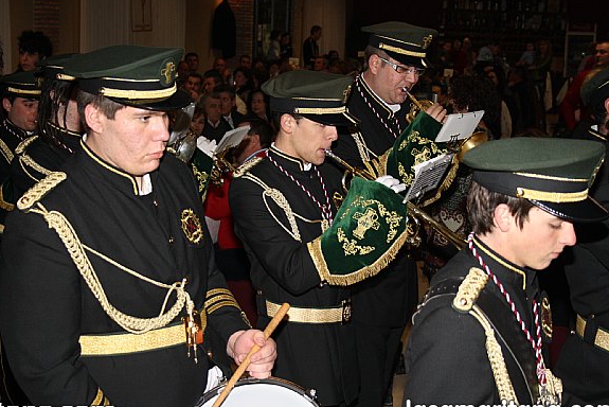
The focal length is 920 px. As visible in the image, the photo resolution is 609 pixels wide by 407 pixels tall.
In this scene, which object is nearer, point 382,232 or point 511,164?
point 511,164

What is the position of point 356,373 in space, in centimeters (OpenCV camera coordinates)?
(21, 70, 377)

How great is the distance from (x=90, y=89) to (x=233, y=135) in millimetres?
1661

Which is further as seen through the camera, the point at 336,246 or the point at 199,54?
the point at 199,54

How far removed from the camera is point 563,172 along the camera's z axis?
7.31 ft

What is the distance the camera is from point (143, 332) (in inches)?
99.6

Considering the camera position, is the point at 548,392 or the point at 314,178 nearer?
the point at 548,392

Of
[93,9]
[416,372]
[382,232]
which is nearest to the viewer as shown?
[416,372]

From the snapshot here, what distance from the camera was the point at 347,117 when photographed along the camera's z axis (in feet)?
12.0

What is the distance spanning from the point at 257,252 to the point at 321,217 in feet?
1.05

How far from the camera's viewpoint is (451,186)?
4673 mm

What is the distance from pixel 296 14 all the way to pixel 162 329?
1783 cm

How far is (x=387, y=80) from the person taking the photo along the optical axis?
4.61m

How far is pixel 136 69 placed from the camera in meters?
2.49

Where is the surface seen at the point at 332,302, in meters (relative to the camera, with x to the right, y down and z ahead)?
(0.11, 0.39, 3.65)

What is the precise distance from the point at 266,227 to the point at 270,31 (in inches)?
616

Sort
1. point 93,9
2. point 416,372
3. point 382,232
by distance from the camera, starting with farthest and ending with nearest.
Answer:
point 93,9 > point 382,232 > point 416,372

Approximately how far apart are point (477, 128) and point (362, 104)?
78 centimetres

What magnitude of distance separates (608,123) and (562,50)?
65.5ft

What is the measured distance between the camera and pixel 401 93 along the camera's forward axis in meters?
4.62

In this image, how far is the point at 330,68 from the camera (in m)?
12.8

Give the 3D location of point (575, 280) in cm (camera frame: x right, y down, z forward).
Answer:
(109, 31, 368)

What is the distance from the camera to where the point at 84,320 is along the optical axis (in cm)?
248
